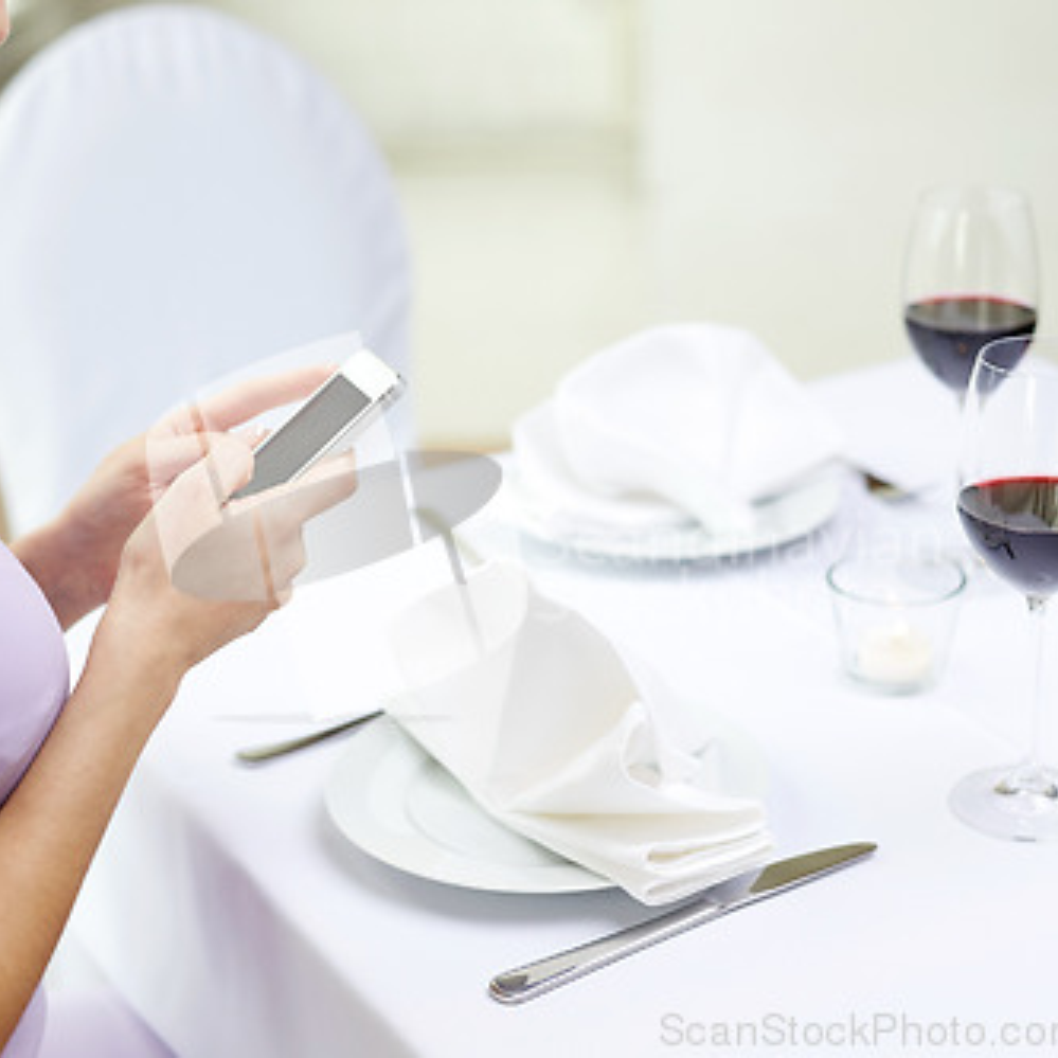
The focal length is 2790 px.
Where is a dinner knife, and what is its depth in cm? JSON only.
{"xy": [675, 922], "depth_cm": 124.9}
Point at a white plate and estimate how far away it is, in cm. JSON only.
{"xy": [462, 827], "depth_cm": 131.5}
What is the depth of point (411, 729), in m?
1.38
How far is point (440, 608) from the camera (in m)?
1.33
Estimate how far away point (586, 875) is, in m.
1.27
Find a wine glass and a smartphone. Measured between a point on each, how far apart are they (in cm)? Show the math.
Wine glass: at (1040, 529), depth ≈ 131.4 cm
Smartphone: at (325, 420), depth ≈ 128.4 cm
Offset across the image ≈ 33.8 cm
Depth offset = 131.4 - 128.4 = 3.0 cm
Straight-line distance = √(offset across the image² + depth offset²) = √(33.8² + 3.0²) = 33.9 cm
